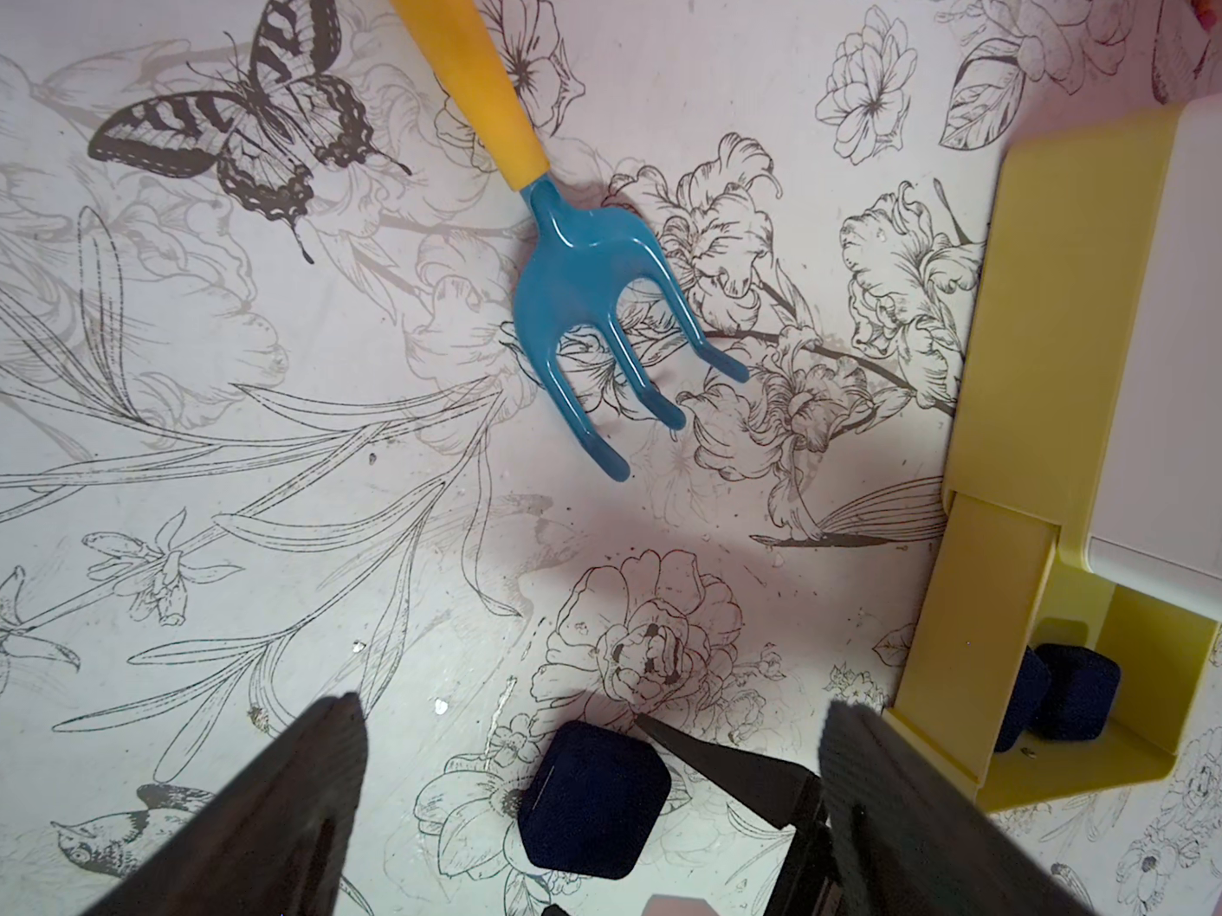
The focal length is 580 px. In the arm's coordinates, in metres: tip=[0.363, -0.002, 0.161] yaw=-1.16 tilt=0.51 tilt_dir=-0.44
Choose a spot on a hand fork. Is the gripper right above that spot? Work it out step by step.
Hand fork: at (598, 253)
Spot straight below the gripper: (452, 484)
Error right in the picture ≈ 0.059 m
Error up in the picture ≈ 0.087 m
Picture right, in the arm's axes = (cos(yaw), sin(yaw)) = (cos(-1.16), sin(-1.16)) = (0.399, -0.917)
Picture up, in the arm's axes = (-sin(yaw), cos(yaw)) = (0.917, 0.399)
Move = error right · picture right + error up · picture up = 0.059 · (0.399, -0.917) + 0.087 · (0.917, 0.399) = (0.103, -0.019) m
New position = tip + move = (0.363, -0.002) + (0.103, -0.019) = (0.466, -0.021) m
Length of the move = √(0.103² + (-0.019)²) = 0.105 m
Lined up (within 0.02 m)? 0.105 ≥ 0.02, so no
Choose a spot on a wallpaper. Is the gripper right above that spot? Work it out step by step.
Wallpaper: at (194, 476)
Spot straight below the gripper: (452, 484)
Error right in the picture ≈ -0.088 m
Error up in the picture ≈ 0.012 m
Picture right, in the arm's axes = (cos(yaw), sin(yaw)) = (cos(-1.16), sin(-1.16)) = (0.399, -0.917)
Picture up, in the arm's axes = (-sin(yaw), cos(yaw)) = (0.917, 0.399)
Move = error right · picture right + error up · picture up = -0.088 · (0.399, -0.917) + 0.012 · (0.917, 0.399) = (-0.024, 0.085) m
New position = tip + move = (0.363, -0.002) + (-0.024, 0.085) = (0.339, 0.083) m
Length of the move = √((-0.024)² + 0.085²) = 0.088 m
Lined up (within 0.02 m)? 0.088 ≥ 0.02, so no
